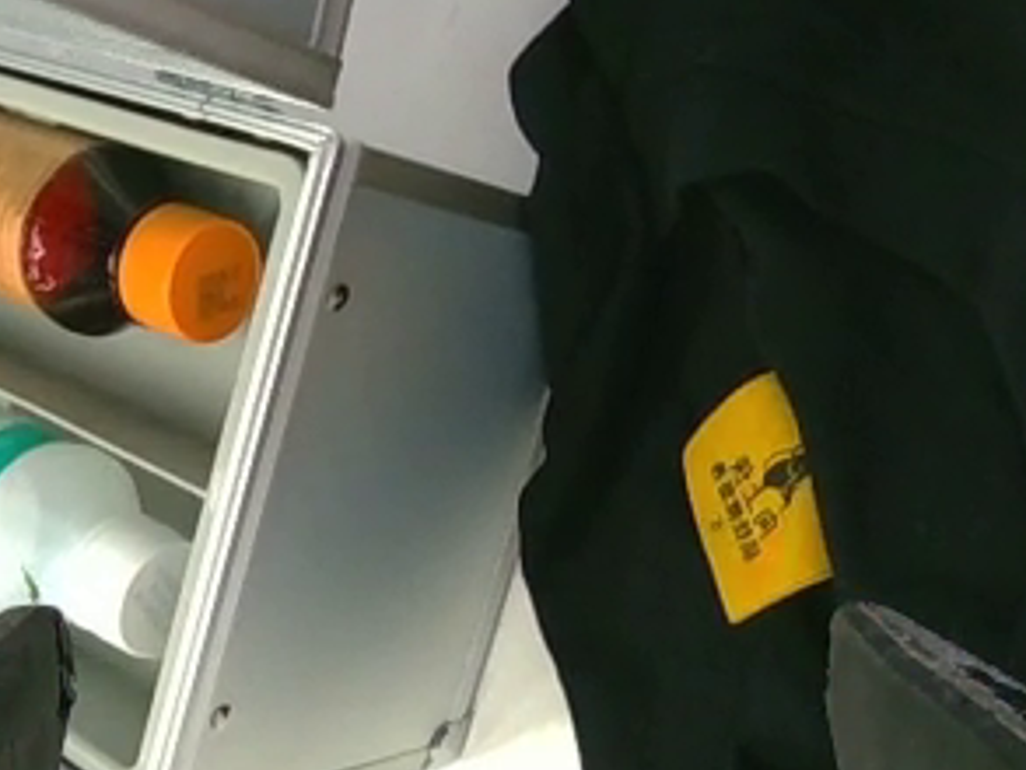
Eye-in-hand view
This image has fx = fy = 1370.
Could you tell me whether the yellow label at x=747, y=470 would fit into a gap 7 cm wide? yes
